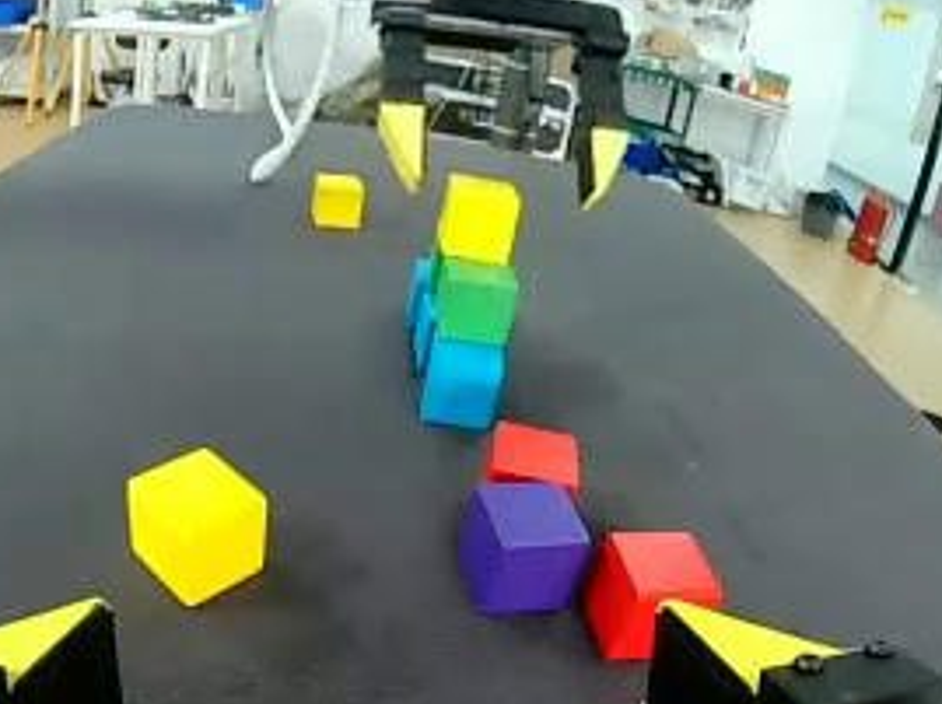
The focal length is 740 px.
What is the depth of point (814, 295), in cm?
327.4
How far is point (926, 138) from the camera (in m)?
3.695
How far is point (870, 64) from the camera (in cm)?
418.4
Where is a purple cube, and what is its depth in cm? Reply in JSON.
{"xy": [527, 548], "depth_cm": 21.0}
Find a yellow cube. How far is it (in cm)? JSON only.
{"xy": [197, 523], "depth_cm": 19.5}
